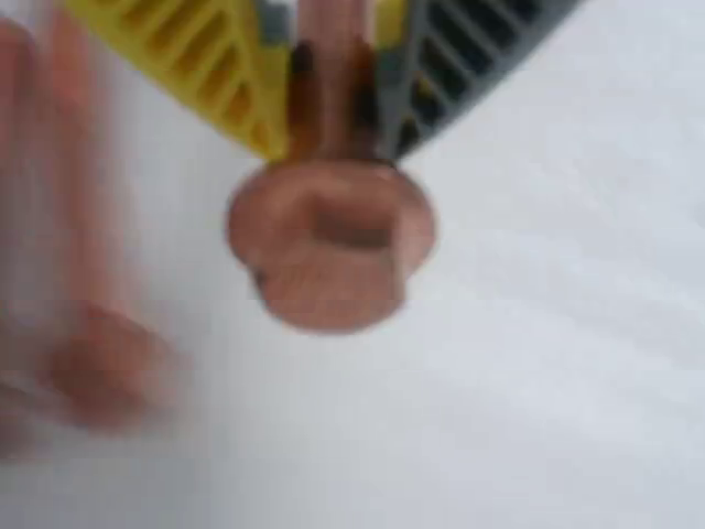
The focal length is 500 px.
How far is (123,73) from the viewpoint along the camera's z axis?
0.504 feet

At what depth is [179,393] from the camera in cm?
18.5

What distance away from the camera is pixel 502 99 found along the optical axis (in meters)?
0.153

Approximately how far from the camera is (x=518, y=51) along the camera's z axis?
69mm

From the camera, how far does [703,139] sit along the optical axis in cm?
15.3

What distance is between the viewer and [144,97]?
0.511 ft

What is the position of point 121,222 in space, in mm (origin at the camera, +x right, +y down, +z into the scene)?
(-77, -14, 168)

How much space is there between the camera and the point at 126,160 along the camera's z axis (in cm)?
16.2

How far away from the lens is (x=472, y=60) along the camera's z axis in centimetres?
7.3

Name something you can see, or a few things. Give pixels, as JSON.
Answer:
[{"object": "copper-coloured metal bolt", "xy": [329, 238]}]
